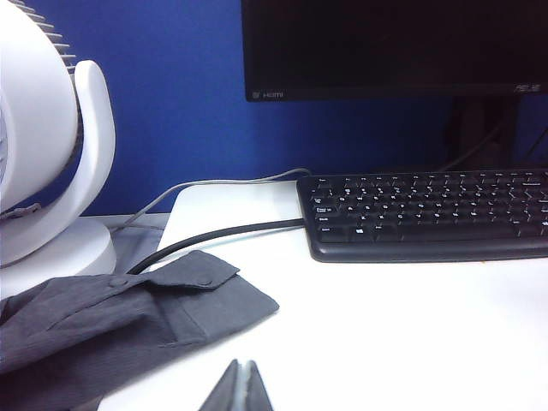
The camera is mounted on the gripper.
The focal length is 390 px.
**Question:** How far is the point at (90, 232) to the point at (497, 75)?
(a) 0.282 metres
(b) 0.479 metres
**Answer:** (b) 0.479 metres

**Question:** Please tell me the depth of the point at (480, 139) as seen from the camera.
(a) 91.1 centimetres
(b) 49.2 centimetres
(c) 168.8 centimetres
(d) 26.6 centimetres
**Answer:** (b) 49.2 centimetres

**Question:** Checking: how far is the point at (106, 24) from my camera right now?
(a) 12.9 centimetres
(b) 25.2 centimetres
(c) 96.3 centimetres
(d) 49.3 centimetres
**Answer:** (d) 49.3 centimetres

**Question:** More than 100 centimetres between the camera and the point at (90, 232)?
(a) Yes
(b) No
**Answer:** (b) No

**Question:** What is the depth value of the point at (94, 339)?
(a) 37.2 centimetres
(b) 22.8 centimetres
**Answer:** (b) 22.8 centimetres

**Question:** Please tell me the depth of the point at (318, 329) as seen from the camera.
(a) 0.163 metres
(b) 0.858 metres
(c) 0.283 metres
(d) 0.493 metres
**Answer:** (c) 0.283 metres

